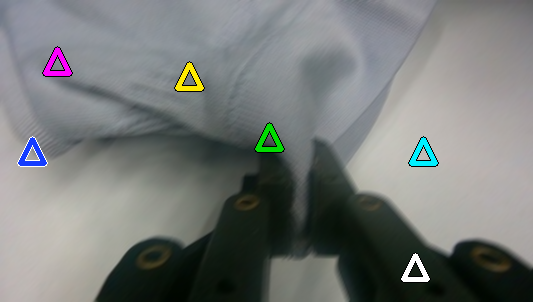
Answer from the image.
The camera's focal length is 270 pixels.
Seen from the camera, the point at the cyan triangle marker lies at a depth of 14.1 centimeters.
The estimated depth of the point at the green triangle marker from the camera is 8.9 centimeters.
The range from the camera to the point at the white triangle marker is 5.1 centimeters.
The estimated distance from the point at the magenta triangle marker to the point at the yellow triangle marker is 5.3 centimeters.
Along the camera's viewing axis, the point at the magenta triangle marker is 10.3 centimeters out.
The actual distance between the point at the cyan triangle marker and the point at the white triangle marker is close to 10.6 centimeters.
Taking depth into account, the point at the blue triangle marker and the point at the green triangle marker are 13.7 centimeters apart.
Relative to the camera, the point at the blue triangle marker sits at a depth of 14.4 centimeters.
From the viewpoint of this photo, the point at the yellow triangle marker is 9.6 centimeters away.
